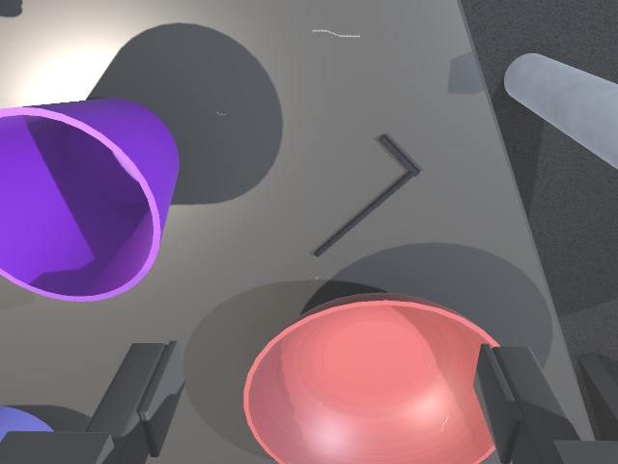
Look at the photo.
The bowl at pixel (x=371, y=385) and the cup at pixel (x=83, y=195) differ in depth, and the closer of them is the cup.
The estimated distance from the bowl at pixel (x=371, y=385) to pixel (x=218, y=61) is 238 millimetres.
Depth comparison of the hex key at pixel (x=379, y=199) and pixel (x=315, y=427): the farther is pixel (x=315, y=427).
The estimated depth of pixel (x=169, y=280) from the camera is 306 millimetres.
